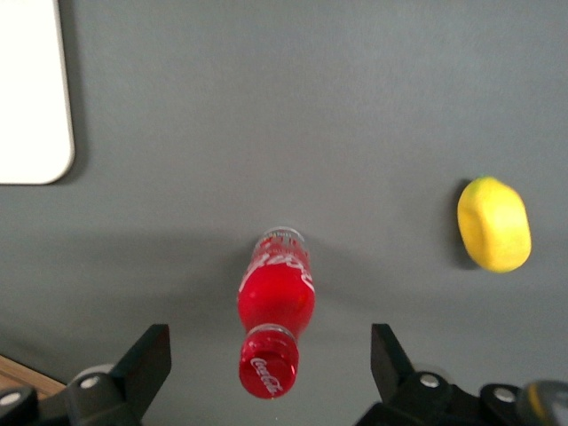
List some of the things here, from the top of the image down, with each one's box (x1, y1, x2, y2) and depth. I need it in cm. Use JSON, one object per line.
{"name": "white plastic tray", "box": [0, 0, 74, 185], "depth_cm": 30.6}
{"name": "yellow lemon", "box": [457, 177, 532, 272], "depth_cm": 27.6}
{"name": "red coca-cola bottle", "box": [238, 227, 315, 398], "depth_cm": 18.6}

